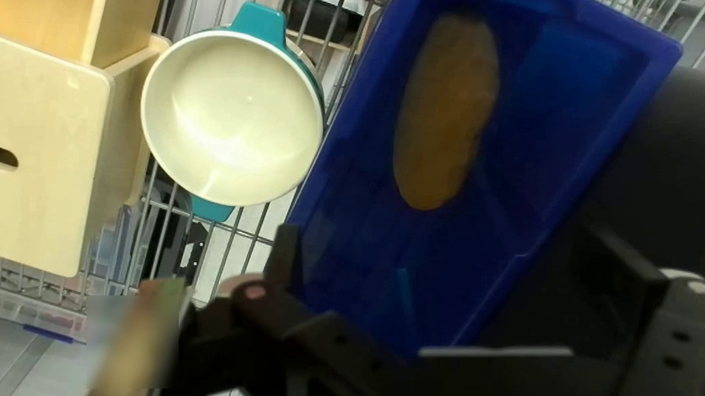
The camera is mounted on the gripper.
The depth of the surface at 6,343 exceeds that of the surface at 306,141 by 0.694 metres.
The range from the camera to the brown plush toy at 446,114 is 0.327 metres.
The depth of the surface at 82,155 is 0.301 metres.
